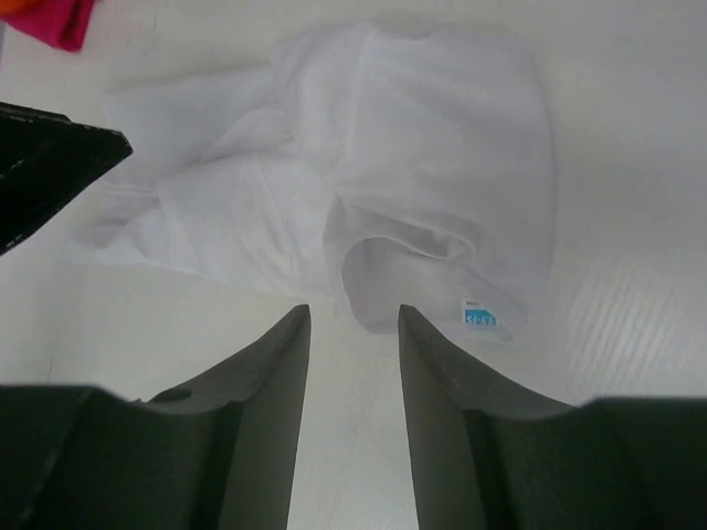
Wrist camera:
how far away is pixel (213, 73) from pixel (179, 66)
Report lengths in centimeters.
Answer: ~4.4 centimeters
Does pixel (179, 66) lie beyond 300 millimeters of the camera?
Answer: yes
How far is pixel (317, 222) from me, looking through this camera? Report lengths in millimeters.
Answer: ~342 millimeters
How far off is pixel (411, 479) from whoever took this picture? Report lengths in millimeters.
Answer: ~316 millimeters
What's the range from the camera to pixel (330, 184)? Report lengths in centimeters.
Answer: ~33.5 centimeters
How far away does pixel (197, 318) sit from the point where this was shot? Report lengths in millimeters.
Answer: ~399 millimeters
